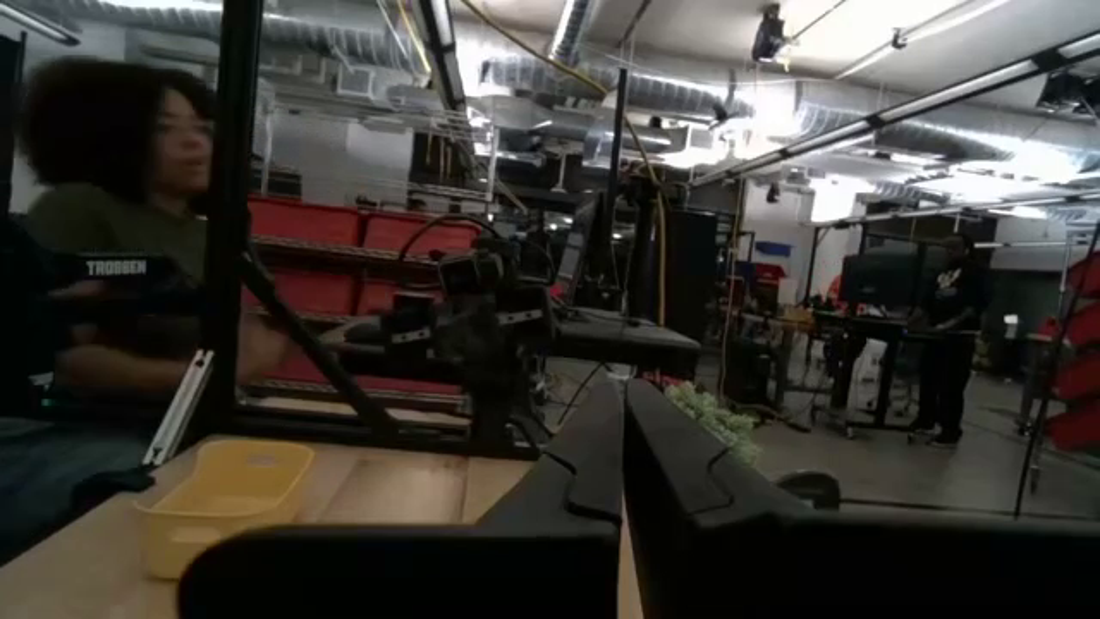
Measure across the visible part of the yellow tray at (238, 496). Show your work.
Real span ≈ 15.9 cm
Opposite edges: (145, 534), (311, 451)
Span in the image = sqrt((311 - 145)^2 + (534 - 451)^2) = 186 px
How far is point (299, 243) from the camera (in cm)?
230.4
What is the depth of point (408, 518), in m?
0.563
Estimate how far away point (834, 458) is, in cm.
356.5
